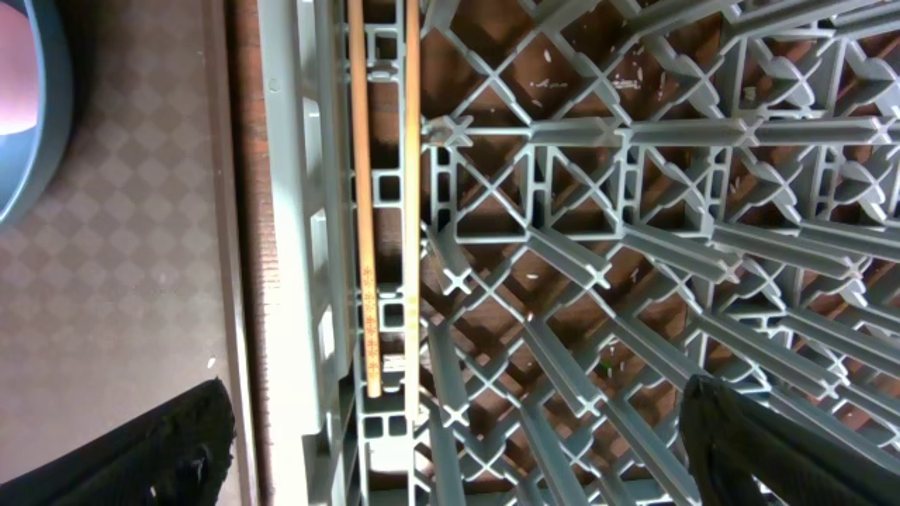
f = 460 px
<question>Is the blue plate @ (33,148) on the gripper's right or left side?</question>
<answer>Left.</answer>
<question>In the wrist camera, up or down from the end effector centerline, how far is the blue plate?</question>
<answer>Up 35 millimetres.</answer>
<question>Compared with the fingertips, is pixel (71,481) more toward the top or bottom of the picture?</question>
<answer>Bottom.</answer>
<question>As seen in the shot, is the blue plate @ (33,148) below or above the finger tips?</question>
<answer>Above.</answer>
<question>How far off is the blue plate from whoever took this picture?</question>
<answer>175 millimetres.</answer>
